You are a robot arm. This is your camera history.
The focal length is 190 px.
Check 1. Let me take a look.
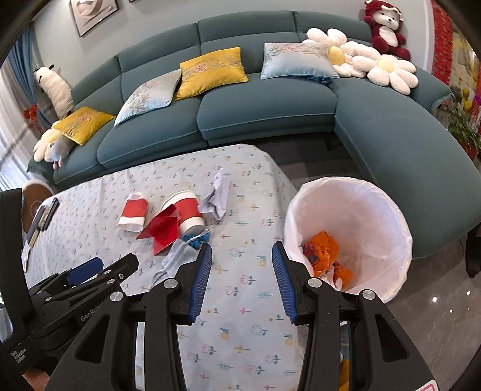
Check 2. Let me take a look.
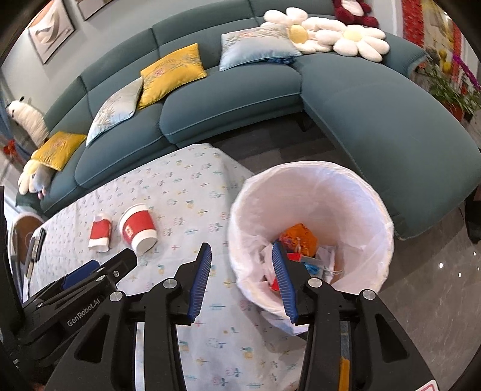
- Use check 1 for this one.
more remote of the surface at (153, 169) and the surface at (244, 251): The surface at (153, 169).
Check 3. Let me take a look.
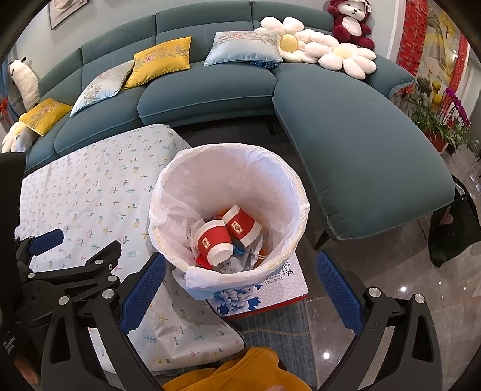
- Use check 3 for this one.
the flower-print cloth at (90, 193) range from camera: 32.9 cm.
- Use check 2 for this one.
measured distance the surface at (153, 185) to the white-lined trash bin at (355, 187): 41.8 cm.
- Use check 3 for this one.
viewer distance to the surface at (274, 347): 49.5 cm.
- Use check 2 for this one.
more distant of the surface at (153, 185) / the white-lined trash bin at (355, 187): The surface at (153, 185).
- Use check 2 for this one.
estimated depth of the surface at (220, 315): 22.7 cm.
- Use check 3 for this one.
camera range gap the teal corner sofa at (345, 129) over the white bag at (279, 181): 15.5 cm.
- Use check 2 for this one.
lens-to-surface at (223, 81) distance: 73.3 cm.
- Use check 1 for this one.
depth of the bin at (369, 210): 33.2 cm.
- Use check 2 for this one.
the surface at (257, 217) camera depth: 34.0 cm.
